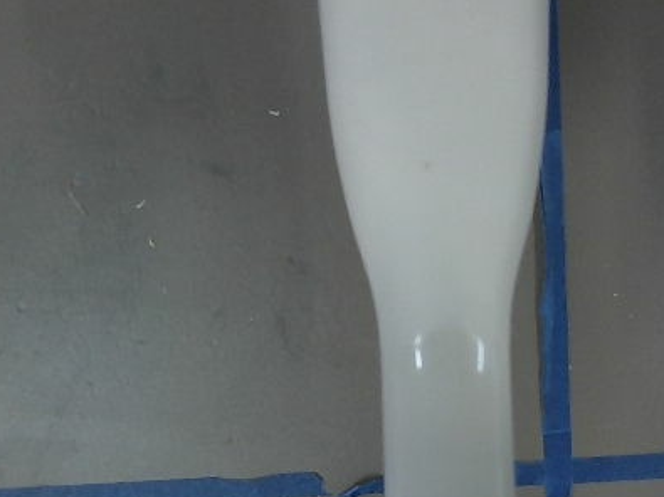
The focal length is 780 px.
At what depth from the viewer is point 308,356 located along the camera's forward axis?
0.270 metres

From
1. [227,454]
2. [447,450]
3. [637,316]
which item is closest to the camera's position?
[447,450]

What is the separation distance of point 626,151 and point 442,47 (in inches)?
5.07

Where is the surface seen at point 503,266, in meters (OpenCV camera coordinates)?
(0.033, 0.003, 0.147)

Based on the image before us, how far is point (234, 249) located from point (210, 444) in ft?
0.235

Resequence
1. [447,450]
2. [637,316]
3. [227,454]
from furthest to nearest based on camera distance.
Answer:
1. [227,454]
2. [637,316]
3. [447,450]

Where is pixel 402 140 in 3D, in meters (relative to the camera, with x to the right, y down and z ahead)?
(0.013, -0.020, 0.144)

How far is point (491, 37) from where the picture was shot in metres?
0.142

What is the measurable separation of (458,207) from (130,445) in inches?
7.33

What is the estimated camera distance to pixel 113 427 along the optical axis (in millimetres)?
282

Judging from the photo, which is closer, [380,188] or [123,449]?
[380,188]

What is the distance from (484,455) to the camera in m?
0.138

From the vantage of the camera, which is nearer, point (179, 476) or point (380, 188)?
point (380, 188)

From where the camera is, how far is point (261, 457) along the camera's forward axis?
0.912 ft

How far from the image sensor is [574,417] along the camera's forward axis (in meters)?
0.263

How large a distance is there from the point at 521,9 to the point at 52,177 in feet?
0.591

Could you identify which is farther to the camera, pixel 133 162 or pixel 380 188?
pixel 133 162

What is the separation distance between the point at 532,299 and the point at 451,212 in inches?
4.89

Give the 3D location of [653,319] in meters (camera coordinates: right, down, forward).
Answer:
(0.108, 0.024, 0.255)

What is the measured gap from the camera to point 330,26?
0.149 meters

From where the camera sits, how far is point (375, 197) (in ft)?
0.485

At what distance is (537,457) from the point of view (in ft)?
0.874

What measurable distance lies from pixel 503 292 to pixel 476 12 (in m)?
0.051
